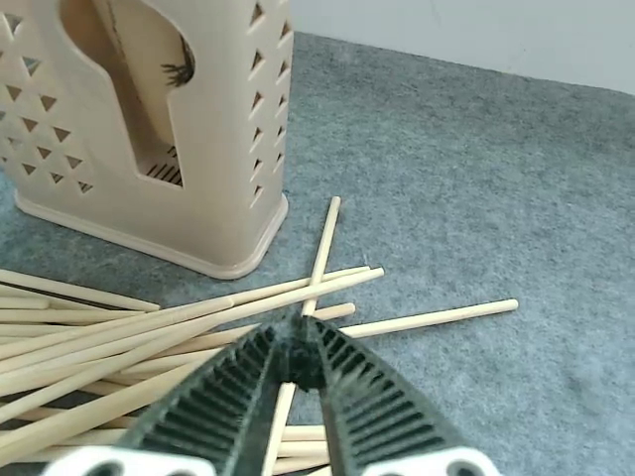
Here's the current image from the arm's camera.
Input: Judge whether point (188, 400) lies more than 0.048 m away from the camera.
Options: Yes | No
Output: Yes
Input: What's the range from the camera to point (375, 98)?
Options: 0.574 m | 0.138 m | 0.222 m | 0.357 m
Output: 0.357 m
Input: Is point (497, 56) nearer to the point the photo was taken from than point (242, 223)?
Options: No | Yes
Output: No
Input: From the camera, how far is point (292, 358)?
Options: 0.114 m | 0.462 m | 0.229 m | 0.056 m
Output: 0.114 m
